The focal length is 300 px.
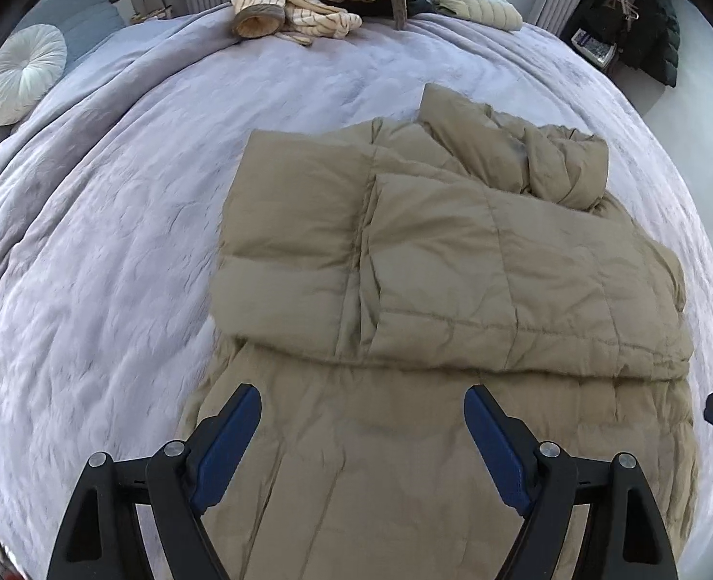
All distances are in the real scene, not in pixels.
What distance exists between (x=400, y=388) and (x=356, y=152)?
0.168 m

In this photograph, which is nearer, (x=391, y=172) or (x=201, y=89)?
(x=391, y=172)

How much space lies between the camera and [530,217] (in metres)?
0.201

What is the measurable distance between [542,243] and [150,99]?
0.601 m

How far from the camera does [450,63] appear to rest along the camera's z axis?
1.322 ft

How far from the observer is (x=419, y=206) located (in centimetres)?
19.5

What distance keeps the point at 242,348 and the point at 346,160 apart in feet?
0.488

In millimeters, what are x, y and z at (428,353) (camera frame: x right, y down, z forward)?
(41, 36, 166)

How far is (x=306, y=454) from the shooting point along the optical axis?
6.07 inches

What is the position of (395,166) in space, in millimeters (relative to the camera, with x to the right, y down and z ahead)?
(29, -93, 210)

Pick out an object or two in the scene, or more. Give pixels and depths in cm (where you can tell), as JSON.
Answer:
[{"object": "cream quilted cushion", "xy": [480, 6]}, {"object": "dark jacket", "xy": [644, 29]}, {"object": "lilac bedspread", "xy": [117, 247], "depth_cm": 24.4}, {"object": "tan puffer coat", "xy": [435, 277], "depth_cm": 17.7}, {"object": "round white cushion", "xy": [21, 78]}]

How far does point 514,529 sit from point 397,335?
0.508 ft

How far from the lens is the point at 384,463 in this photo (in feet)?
0.500

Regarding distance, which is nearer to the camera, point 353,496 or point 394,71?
point 353,496

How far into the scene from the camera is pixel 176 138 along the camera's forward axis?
30.8 centimetres

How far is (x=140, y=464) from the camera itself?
5.9cm

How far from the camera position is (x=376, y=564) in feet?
0.399

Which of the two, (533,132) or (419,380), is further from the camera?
(533,132)
